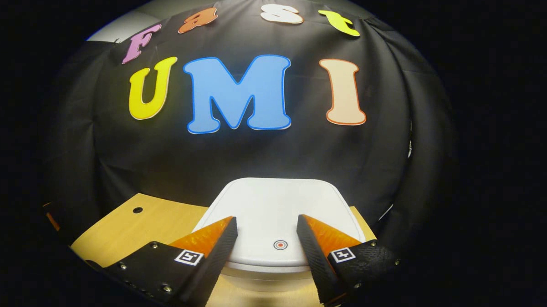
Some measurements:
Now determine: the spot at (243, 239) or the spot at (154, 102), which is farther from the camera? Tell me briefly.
I think the spot at (154, 102).
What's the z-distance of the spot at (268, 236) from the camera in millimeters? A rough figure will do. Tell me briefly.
Close to 134 millimetres.
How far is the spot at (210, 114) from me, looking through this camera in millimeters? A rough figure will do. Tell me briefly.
Looks like 421 millimetres.
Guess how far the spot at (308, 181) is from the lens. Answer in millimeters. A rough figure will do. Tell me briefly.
It's 276 millimetres away.
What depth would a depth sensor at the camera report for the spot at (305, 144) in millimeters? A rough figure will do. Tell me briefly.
Looks like 471 millimetres.
